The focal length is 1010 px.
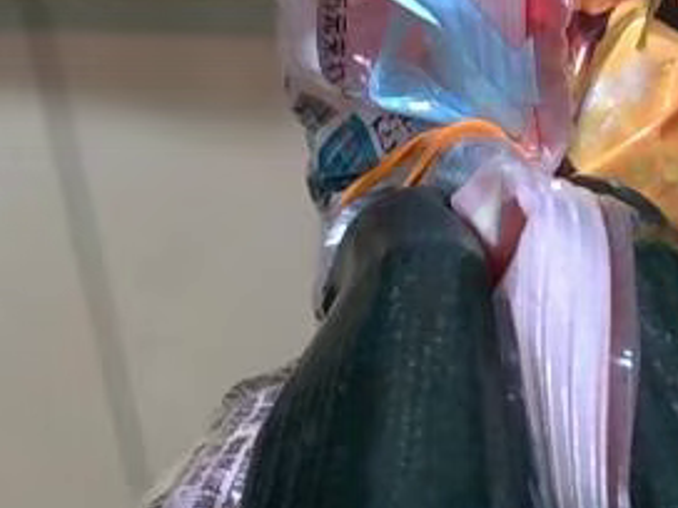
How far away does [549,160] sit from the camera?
0.329 feet

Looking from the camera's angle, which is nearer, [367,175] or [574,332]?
[574,332]

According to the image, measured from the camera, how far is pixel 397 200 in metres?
0.086

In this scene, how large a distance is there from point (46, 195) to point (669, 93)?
49.9 cm

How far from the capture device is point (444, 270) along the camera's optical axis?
0.238ft

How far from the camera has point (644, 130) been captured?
107 mm

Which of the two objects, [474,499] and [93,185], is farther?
[93,185]

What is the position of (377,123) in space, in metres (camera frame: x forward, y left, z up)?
(0.113, -0.004, 0.015)

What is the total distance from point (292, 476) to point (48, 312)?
22.68 inches

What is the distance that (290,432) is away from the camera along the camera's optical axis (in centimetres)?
6.8

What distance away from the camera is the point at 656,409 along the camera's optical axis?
0.213ft

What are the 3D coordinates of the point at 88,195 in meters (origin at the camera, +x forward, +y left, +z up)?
(0.566, 0.138, 0.034)

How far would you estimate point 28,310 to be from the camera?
2.018 feet

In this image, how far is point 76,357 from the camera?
638 millimetres

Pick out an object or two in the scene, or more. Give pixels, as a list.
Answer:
- clear plastic snack bag (621, 65)

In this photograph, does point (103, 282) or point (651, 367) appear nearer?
point (651, 367)

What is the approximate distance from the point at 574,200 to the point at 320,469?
0.031 meters

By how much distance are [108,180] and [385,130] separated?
466 millimetres
